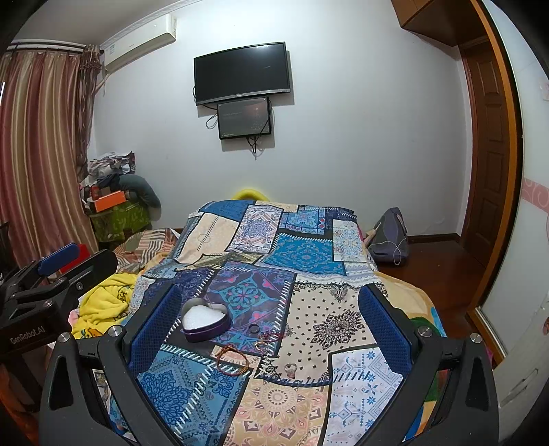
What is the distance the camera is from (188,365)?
27.8 cm

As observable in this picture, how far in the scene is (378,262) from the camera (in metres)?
1.39

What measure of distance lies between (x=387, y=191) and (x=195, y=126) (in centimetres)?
163.0

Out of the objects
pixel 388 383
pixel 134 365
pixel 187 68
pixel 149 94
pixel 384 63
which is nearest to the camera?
pixel 134 365

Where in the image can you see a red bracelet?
(232, 360)

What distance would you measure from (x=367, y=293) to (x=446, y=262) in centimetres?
190.5

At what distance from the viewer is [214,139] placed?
4.968 feet

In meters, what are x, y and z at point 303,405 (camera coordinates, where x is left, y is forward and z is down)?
(-0.050, 0.217, 0.252)

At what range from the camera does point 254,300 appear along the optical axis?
0.43 m

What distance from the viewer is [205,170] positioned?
162.0 cm

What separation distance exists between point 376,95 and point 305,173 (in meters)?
0.87

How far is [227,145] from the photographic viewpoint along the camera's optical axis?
1.53m

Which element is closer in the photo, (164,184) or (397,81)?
(397,81)

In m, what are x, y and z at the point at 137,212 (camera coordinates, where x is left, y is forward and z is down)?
(1.136, 1.597, -0.124)

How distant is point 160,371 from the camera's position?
259 mm

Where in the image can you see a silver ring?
(290, 369)

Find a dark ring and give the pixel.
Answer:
[253,328]

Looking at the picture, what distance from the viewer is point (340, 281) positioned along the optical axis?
0.47m

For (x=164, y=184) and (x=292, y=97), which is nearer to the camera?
(x=292, y=97)

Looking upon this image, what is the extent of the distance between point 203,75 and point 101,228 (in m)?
1.50
